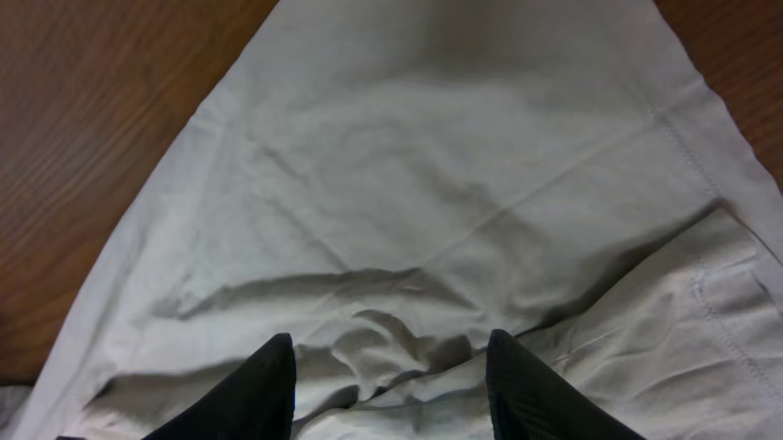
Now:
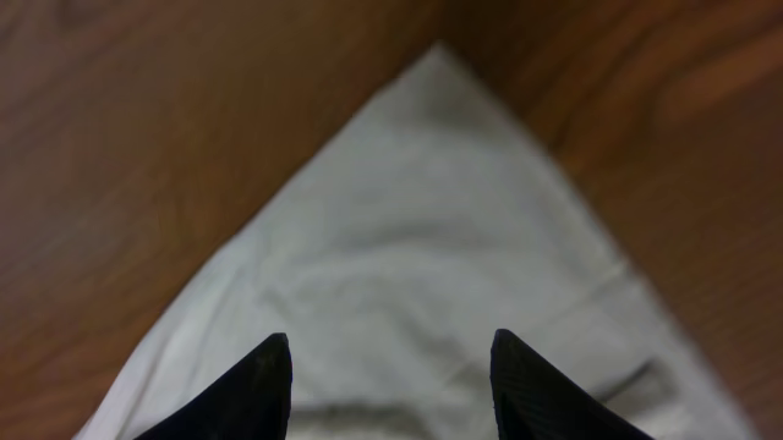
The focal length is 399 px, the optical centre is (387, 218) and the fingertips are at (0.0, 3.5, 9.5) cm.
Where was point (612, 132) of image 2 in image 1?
out of view
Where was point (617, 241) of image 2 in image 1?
[688, 56]
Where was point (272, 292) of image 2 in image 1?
[266, 147]
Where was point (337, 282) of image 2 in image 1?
[338, 129]
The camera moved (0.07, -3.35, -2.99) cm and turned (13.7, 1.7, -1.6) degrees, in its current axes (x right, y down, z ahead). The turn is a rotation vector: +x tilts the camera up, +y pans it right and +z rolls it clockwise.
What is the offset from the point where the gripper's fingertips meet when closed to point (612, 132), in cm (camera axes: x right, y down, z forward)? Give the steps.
Same point in image 1: out of view, so can't triangulate
Depth ~ 18.4 cm
Right of the camera = (x - centre x) * depth / focal length = (612 - 387) * 18.4 / 399 = 10.4 cm
Down from the camera = (y - centre y) * depth / focal length = (132 - 218) * 18.4 / 399 = -4.0 cm
Offset = (right, down, depth) - fingertips = (10.4, -4.0, 18.4) - (0.0, 3.5, 9.5) = (10.4, -7.5, 8.9) cm
Is that point where the fingertips would close? no
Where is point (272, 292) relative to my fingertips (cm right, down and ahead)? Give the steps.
Same point in image 1: (266, 147)
Lens distortion: small
Corrected for the turn = (266, 147) rotated by (-13.7, -1.7, 1.6) degrees = (255, 239)
Disparity in y = 239 - 292 = -53 px
Pixels from centre = 239 - 218 = 21 px
Depth = (focal length * move down - pixels from centre * move ahead) / disparity = (399 * (-3.35) - 21 * (-2.99)) / (-53) = (-1336.65 - (-62.79)) / (-53) = -1273.86 / (-53) = 24.0 cm
Right of the camera = (x - centre x) * depth / focal length = (272 - 387) * 24.0 / 399 = -6.9 cm
Down from the camera = (y - centre y) * depth / focal length = (292 - 218) * 24.0 / 399 = 4.5 cm
Offset = (right, down, depth) - fingertips = (-6.9, 4.5, 24.0) - (0.0, 3.5, 9.5) = (-6.9, 1.0, 14.5) cm
Is that point where the fingertips would close? no
